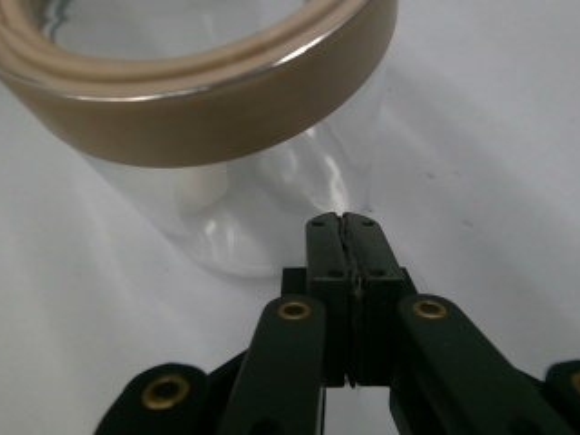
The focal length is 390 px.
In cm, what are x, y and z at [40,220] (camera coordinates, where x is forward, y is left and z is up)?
(15.9, 9.9, -0.1)

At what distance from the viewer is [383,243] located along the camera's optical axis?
3.50 inches

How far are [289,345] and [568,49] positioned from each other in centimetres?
18.2

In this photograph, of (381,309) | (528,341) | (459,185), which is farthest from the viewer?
(459,185)

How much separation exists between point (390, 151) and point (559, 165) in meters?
0.063

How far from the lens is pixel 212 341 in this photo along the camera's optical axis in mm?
132

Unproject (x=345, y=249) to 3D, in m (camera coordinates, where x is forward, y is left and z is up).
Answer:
(0.091, -0.013, -0.007)

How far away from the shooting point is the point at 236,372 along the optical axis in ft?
0.215

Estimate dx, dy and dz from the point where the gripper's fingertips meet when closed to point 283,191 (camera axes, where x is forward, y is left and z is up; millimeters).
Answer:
(32, 15, 18)

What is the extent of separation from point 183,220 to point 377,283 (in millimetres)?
94

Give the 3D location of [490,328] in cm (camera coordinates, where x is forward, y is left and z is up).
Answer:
(12.4, -6.5, -3.6)

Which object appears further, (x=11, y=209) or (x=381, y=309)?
(x=11, y=209)

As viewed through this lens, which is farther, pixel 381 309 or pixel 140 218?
pixel 140 218

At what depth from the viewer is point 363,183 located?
0.149 m

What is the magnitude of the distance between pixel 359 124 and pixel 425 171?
0.033 metres

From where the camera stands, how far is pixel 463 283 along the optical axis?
130mm

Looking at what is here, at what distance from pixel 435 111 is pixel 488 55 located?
3.9 centimetres

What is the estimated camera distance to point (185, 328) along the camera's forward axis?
13.5cm

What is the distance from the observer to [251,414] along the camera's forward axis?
49 millimetres

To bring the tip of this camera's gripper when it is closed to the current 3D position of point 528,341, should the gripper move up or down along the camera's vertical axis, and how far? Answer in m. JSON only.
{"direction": "down", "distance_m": 0.031}

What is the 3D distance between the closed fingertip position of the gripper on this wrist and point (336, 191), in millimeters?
39

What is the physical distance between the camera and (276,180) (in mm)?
145

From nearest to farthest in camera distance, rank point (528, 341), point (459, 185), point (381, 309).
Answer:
point (381, 309), point (528, 341), point (459, 185)

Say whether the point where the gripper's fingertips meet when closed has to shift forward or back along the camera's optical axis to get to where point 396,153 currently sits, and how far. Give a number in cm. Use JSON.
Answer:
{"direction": "forward", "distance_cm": 4.2}

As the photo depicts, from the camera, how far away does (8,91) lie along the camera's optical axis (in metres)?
0.191
